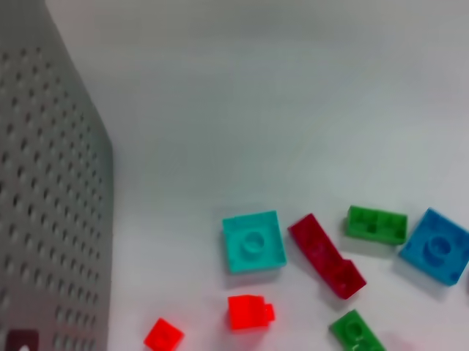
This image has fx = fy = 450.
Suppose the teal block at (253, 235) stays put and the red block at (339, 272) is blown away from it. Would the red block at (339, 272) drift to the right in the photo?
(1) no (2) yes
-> 2
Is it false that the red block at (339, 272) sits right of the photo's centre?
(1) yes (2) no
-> 2
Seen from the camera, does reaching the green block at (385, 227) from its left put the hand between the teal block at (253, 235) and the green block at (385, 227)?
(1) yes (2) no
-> 1
